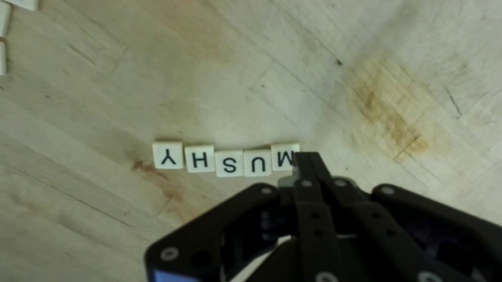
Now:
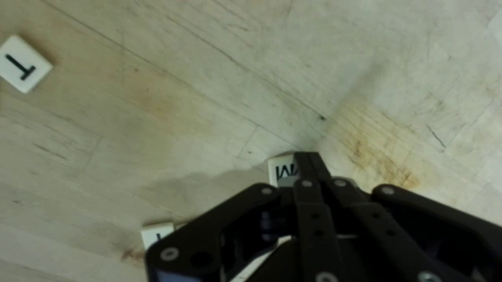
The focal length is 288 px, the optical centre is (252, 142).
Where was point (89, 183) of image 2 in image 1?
[112, 91]
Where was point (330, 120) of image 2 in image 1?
[347, 66]
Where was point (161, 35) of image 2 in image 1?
out of view
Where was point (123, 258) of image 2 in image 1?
[133, 168]
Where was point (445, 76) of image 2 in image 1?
[475, 38]
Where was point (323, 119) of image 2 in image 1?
[339, 64]
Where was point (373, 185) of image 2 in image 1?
[379, 142]
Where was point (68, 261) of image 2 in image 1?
[87, 162]
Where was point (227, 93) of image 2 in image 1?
[250, 21]
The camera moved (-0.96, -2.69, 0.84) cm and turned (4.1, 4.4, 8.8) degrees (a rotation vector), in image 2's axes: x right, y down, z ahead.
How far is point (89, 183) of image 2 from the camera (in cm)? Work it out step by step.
Match in image 1: (112, 91)
Lens distortion: small
With the camera's turn undone = (112, 91) rotated by (-4.1, -4.4, -8.8) degrees = (80, 135)
Disparity in y = 135 - 183 = -48 px
Pixels from centre = 135 - 142 = -7 px
Depth = (focal length · move down - pixels from centre · move ahead) / disparity = (288 · (-2.69) - (-7) · 0.84) / (-48) = (-774.72 - (-5.88)) / (-48) = -768.84 / (-48) = 16.0 cm
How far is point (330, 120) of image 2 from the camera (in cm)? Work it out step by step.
Match in image 1: (347, 66)
Lens distortion: small
With the camera's turn undone = (347, 66) rotated by (-4.1, -4.4, -8.8) degrees = (311, 78)
Disparity in y = 78 - 120 = -42 px
Pixels from centre = 78 - 142 = -64 px
Depth = (focal length · move down - pixels from centre · move ahead) / disparity = (288 · (-2.69) - (-64) · 0.84) / (-42) = (-774.72 - (-53.76)) / (-42) = -720.96 / (-42) = 17.2 cm
